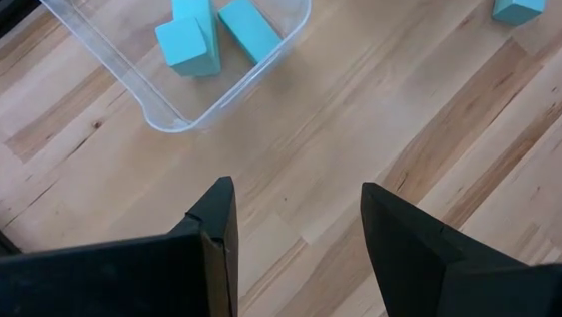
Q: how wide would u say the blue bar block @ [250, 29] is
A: 1.1 inches
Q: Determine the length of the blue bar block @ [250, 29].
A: 2.1 inches
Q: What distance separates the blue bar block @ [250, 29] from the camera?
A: 10.5 inches
